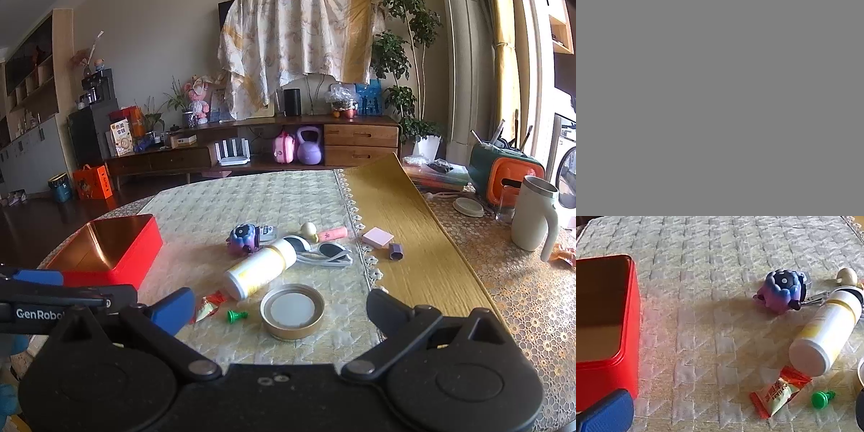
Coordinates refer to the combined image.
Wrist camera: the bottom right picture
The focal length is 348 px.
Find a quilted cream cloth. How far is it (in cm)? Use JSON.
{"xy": [712, 250], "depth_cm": 53.6}
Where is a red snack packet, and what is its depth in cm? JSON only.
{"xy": [777, 394], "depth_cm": 30.2}
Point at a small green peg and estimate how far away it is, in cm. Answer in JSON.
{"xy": [823, 399], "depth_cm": 30.2}
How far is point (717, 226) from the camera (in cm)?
60.9
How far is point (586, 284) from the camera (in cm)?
41.1
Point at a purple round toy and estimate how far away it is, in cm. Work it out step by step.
Location: (781, 292)
Edges: (773, 311), (793, 270)
Span in pixels = sqrt((793 - 773)**2 + (311 - 270)**2) = 46 px
Actual span ~ 5.3 cm
Depth = focal length * actual span / span in pixels = 348 * 5.3 / 46 = 40.1 cm
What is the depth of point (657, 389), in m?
0.322
